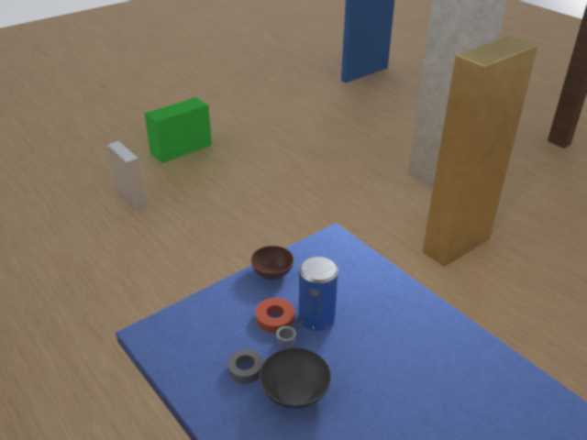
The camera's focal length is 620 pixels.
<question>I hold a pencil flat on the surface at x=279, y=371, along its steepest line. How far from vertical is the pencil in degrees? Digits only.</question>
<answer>48</answer>
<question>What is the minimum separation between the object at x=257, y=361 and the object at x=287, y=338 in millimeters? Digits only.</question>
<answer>47</answer>
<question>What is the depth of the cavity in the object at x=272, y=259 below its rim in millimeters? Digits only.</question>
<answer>33</answer>
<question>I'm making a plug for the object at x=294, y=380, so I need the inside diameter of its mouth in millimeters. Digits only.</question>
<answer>110</answer>
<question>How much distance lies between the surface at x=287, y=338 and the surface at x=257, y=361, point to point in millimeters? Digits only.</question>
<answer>83</answer>
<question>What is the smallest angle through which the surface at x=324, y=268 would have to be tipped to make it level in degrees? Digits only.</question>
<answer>0</answer>
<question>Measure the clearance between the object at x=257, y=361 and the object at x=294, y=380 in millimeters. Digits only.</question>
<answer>15</answer>
